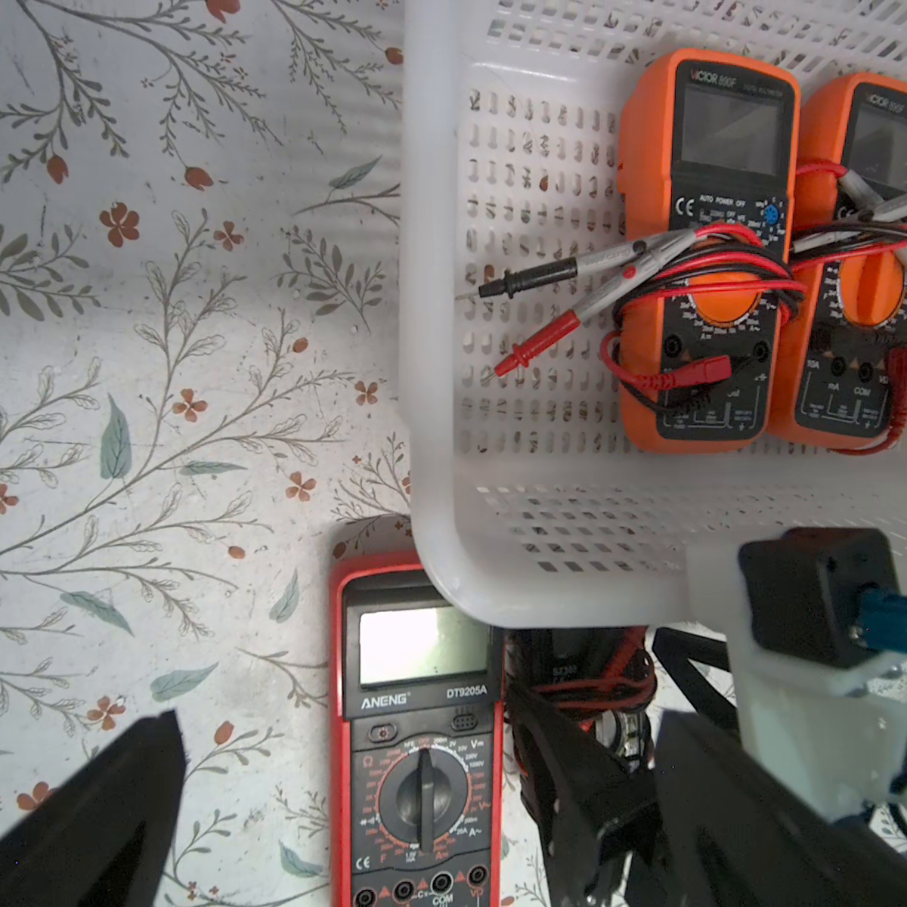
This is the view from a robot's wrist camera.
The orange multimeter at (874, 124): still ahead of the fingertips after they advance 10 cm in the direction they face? Yes.
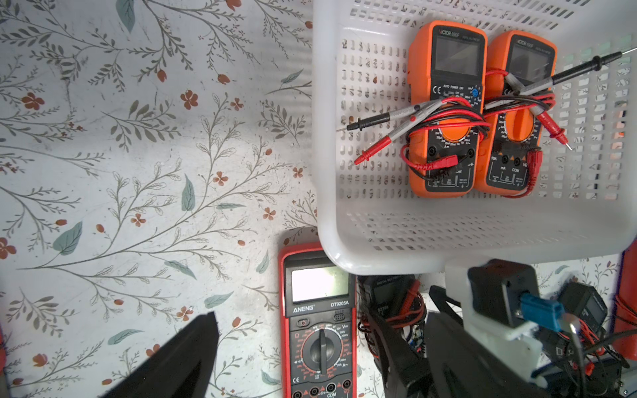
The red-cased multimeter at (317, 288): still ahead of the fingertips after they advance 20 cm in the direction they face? No.
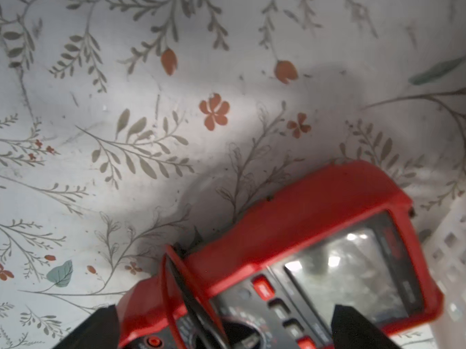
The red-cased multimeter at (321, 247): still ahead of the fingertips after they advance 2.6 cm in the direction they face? No.
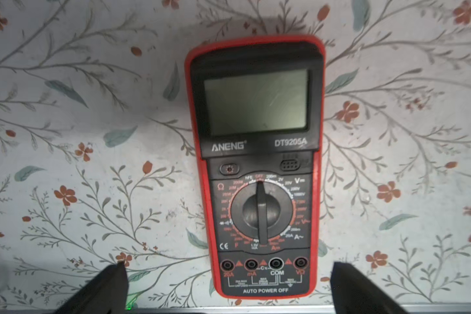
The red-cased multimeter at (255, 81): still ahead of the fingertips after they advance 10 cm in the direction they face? No.
